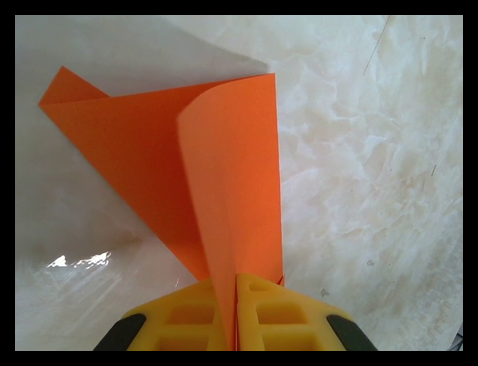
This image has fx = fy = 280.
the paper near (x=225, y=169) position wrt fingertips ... Left 0.5 cm, then up 2.8 cm, then forward 3.6 cm
